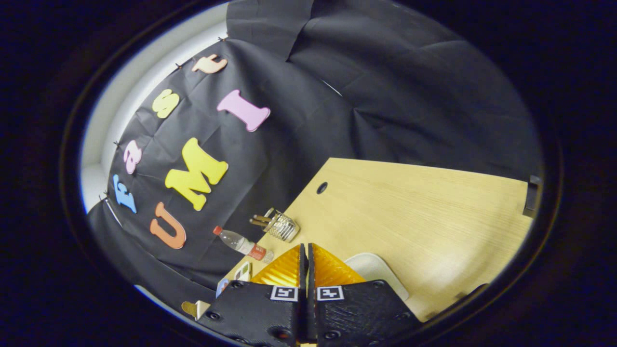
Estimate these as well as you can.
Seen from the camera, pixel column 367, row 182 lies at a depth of 40.1cm.
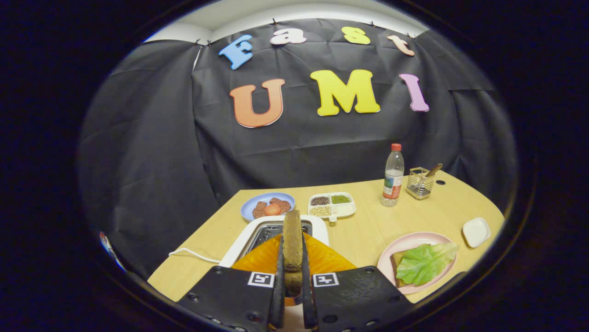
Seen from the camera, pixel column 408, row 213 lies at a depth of 36.6cm.
